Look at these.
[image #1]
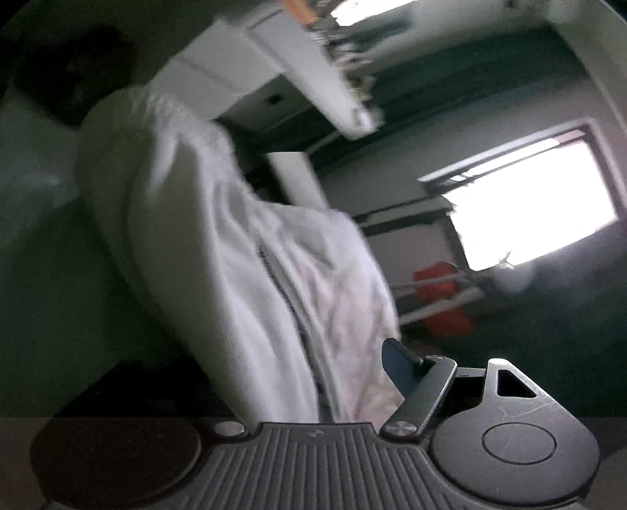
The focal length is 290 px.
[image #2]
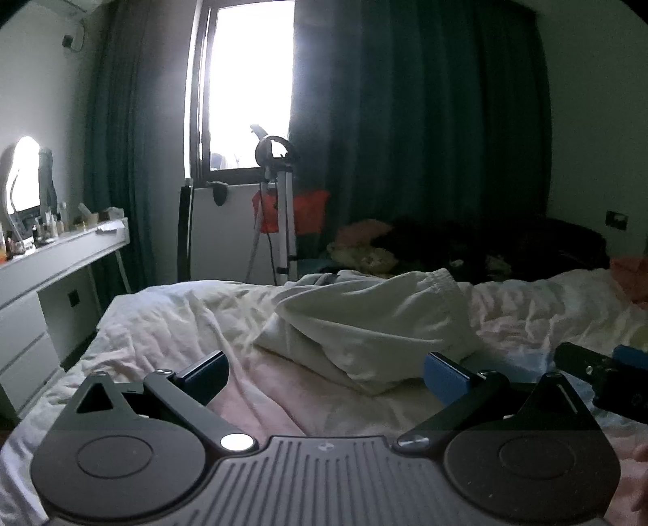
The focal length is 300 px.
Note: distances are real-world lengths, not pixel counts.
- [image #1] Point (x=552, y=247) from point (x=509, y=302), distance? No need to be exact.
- 0.4 meters
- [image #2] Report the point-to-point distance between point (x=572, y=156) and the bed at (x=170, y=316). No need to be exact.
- 2.4 meters
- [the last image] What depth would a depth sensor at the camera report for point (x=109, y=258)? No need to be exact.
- 1.6 meters
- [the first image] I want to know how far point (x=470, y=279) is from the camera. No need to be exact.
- 1.1 meters
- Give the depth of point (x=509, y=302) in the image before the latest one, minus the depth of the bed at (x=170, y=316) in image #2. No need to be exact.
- 0.8 meters
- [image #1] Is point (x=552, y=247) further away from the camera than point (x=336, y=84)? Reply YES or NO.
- YES
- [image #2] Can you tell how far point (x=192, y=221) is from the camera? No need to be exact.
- 1.7 meters
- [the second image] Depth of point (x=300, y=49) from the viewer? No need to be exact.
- 1.3 meters
